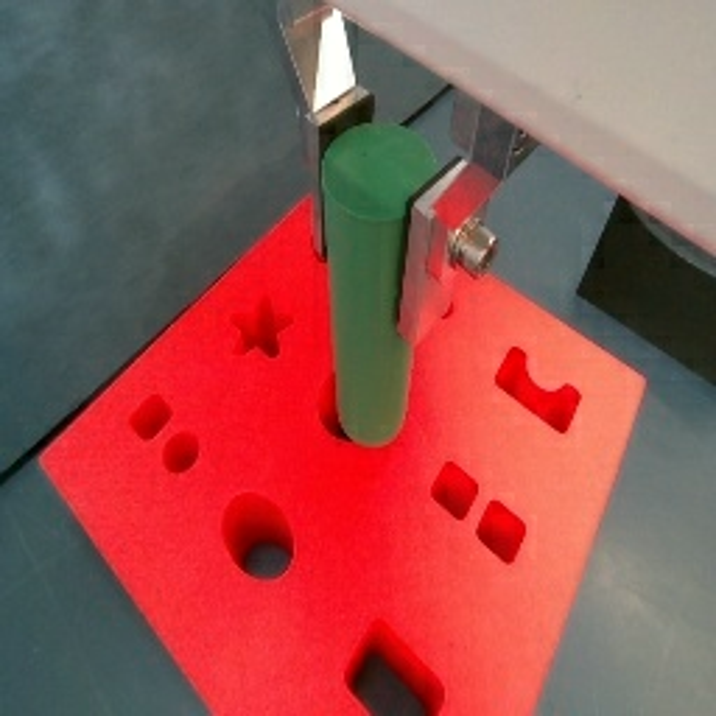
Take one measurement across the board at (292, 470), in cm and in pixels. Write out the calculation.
Actual size: about 24.2 cm
Edge pixels: (105, 392), (574, 588)
Apparent size = sqrt((574 - 105)^2 + (588 - 392)^2) = 508 px
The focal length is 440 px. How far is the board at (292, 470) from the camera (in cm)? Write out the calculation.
Depth = focal length * actual size / apparent size = 440 * 24.2 / 508 = 21.0 cm
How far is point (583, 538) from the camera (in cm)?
19.8
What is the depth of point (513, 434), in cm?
22.3
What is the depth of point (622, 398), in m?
0.234
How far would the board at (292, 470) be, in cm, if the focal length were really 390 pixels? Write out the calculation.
Depth = focal length * actual size / apparent size = 390 * 24.2 / 508 = 18.6 cm
